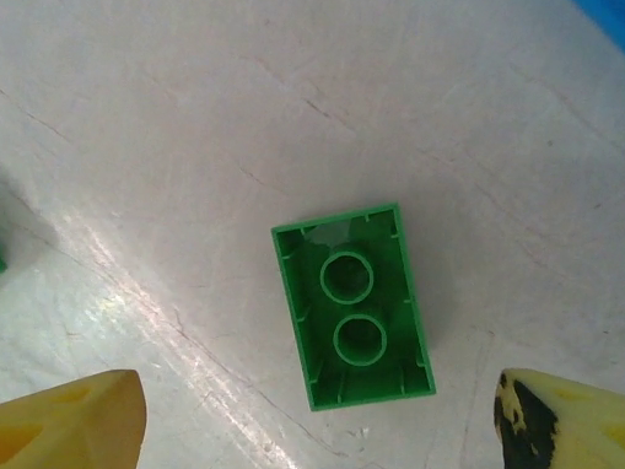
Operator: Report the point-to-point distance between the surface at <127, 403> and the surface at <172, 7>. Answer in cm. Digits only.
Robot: 11.1
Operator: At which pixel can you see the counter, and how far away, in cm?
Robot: <170, 65>, 14.2 centimeters
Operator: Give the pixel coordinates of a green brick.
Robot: <354, 305>
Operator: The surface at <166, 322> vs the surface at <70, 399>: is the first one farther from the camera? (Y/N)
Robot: Y
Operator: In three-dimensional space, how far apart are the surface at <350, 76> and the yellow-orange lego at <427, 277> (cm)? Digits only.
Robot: Yellow-orange lego not found
